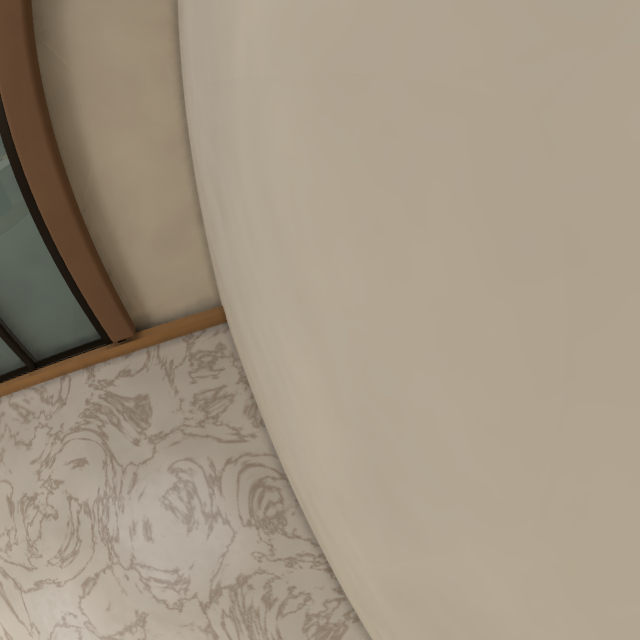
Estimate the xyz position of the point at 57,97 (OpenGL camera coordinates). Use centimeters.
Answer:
(-89.3, 75.7, -60.3)

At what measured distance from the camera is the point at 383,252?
0.098m

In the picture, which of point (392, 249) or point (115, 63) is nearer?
point (392, 249)

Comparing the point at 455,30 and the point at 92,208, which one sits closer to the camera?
the point at 455,30

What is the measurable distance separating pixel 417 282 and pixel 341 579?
0.991 m

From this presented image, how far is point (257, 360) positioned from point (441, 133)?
0.596m

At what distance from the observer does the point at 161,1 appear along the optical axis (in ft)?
1.775

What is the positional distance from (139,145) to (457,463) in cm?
128.6

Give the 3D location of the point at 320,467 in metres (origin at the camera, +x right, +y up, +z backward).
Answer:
(0.001, -0.169, -0.334)

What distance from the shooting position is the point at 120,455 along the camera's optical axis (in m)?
1.093

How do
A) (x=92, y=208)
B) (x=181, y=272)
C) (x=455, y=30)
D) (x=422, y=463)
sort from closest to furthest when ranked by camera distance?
1. (x=455, y=30)
2. (x=422, y=463)
3. (x=92, y=208)
4. (x=181, y=272)

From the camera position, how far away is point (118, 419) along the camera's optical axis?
3.938ft

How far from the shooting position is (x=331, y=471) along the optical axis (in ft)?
0.928

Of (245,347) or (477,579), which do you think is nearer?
(477,579)

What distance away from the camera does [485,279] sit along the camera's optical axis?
63 millimetres

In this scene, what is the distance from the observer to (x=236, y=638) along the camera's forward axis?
67.3cm

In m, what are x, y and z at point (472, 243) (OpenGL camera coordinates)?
(0.034, 0.017, -0.063)

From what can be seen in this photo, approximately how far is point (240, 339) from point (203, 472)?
613 millimetres

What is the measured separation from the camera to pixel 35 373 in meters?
1.197

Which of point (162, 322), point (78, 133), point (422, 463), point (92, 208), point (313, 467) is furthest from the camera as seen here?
point (162, 322)

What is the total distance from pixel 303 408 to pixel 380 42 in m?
0.302

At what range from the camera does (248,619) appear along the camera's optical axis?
0.733 meters

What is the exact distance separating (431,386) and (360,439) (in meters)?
0.094
